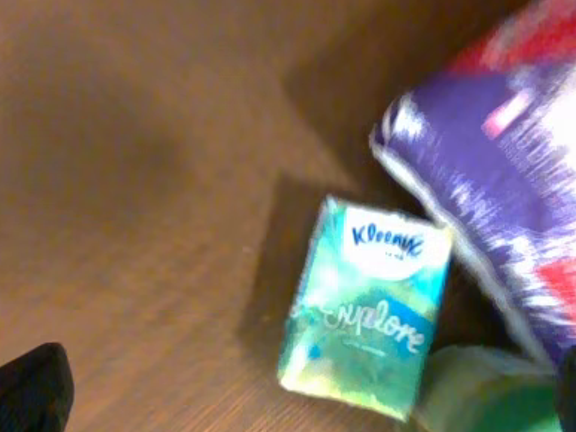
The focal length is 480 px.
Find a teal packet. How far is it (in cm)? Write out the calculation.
Position in the image: (362, 321)
Endpoints: (340, 400), (390, 212)
Size in pixels = sqrt((390 - 340)^2 + (400 - 212)^2) = 195 px
Real size ≈ 7.3 cm
Depth = focal length * real size / size in pixels = 480 * 7.3 / 195 = 18.0 cm
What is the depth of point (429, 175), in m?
0.170
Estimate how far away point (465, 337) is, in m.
0.213
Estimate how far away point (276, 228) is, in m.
0.208
